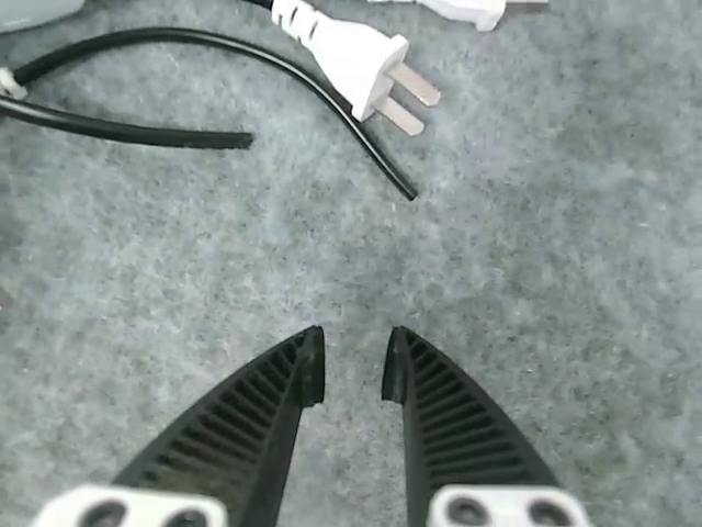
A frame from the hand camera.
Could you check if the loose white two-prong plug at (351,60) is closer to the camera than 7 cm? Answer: No
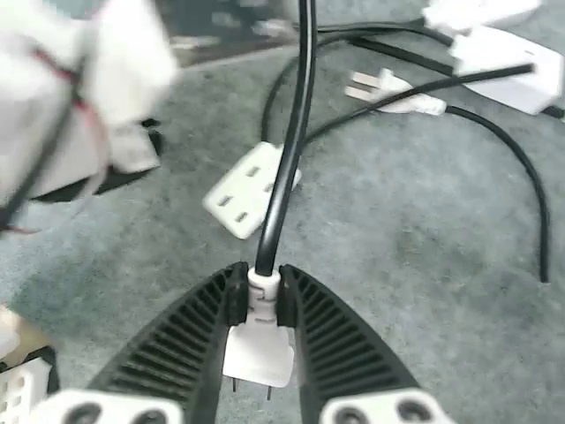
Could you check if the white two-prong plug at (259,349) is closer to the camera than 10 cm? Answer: No
